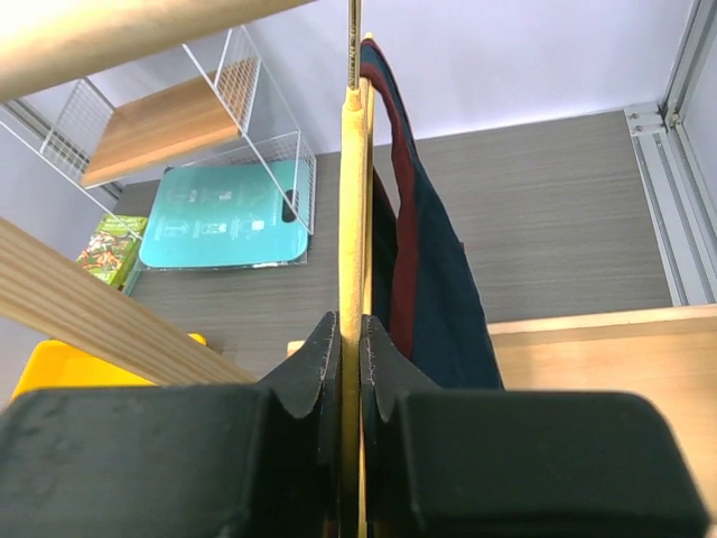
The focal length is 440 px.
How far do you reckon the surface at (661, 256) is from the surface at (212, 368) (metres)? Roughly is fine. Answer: 0.59 metres
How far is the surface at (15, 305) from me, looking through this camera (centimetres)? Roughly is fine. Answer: 25 centimetres
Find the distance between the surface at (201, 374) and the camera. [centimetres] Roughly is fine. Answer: 40 centimetres
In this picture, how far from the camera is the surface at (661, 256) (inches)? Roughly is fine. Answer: 23 inches
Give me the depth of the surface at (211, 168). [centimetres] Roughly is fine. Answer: 90 centimetres
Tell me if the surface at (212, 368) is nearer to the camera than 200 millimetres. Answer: No
